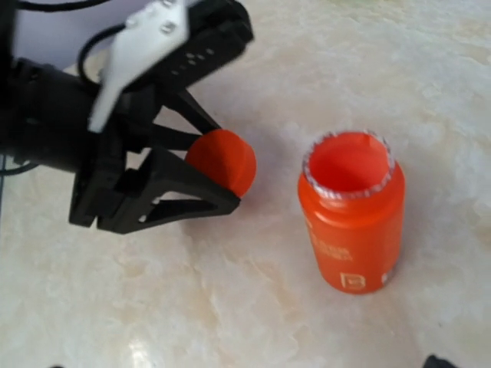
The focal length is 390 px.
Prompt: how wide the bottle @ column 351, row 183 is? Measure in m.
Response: 0.048 m

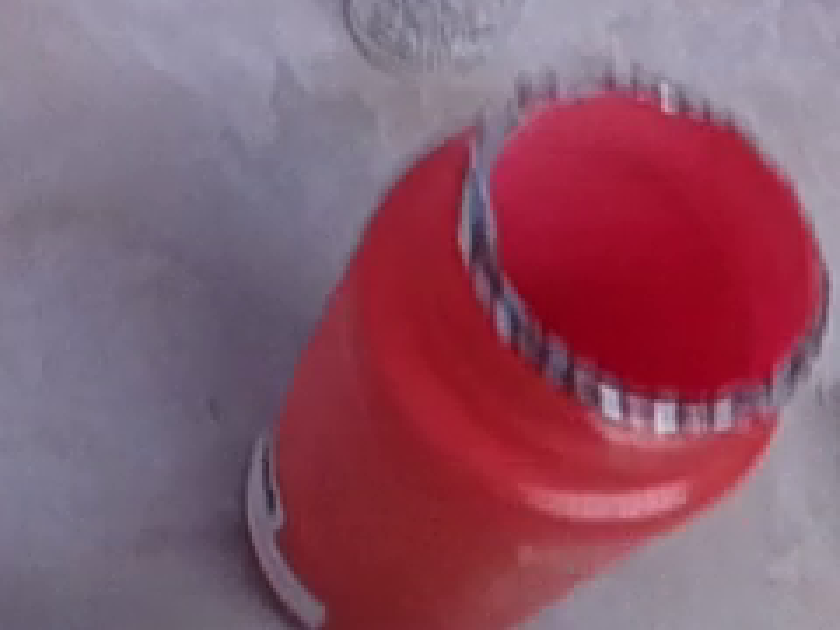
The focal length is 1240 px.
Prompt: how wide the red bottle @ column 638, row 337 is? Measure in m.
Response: 0.047 m

